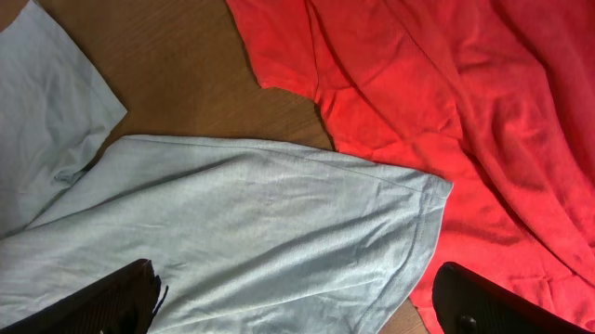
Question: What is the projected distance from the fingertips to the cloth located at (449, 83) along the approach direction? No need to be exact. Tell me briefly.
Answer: 9 inches more.

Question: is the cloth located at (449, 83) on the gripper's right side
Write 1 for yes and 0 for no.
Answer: 1

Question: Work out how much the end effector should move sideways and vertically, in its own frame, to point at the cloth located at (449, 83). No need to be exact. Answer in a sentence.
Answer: Go 6 inches right and 1 inch up.

